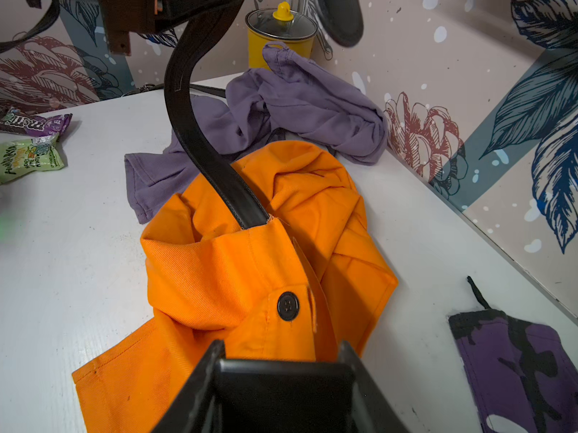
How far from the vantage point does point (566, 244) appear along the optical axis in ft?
1.367

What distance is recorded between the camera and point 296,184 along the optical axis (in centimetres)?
33.4

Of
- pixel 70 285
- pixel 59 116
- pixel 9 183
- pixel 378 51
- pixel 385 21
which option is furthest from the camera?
pixel 378 51

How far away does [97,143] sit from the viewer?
0.452m

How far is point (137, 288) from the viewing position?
327 millimetres

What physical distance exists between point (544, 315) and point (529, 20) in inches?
16.49

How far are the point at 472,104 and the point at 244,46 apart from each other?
1.901 feet

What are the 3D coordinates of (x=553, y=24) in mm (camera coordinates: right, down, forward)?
(365, -248, 347)

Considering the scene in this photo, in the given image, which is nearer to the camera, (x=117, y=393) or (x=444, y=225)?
(x=117, y=393)

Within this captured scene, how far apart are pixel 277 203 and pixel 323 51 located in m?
0.555

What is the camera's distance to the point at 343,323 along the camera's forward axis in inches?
12.58

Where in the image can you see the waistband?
(253,285)

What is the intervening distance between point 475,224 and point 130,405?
2.084ft

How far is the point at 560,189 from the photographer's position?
401 mm

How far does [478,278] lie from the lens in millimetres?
422

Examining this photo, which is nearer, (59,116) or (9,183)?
(9,183)

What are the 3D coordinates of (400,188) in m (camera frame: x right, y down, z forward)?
(0.228, -0.054, 0.510)

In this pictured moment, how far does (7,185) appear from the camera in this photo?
37.7 centimetres
